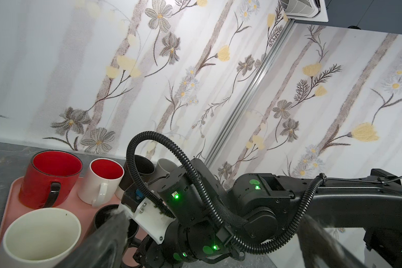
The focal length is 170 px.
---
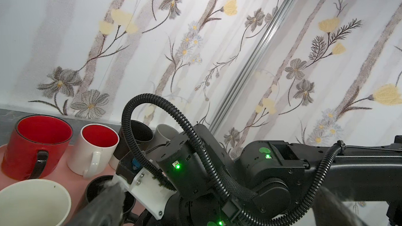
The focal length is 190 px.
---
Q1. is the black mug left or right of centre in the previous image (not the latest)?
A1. Left

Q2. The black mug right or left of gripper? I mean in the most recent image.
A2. Left

